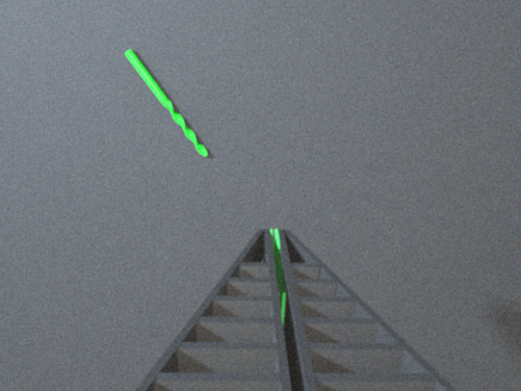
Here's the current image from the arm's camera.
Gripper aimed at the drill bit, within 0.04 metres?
no
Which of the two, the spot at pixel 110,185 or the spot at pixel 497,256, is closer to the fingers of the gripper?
the spot at pixel 110,185
